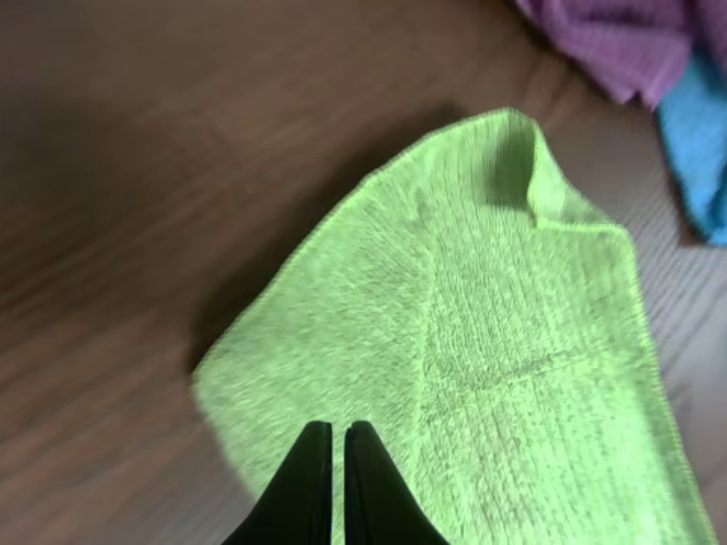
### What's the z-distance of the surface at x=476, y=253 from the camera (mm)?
approximately 256 mm

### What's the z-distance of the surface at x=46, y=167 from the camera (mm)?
approximately 192 mm

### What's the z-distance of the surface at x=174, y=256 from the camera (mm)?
approximately 205 mm

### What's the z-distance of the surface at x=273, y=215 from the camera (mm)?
approximately 227 mm

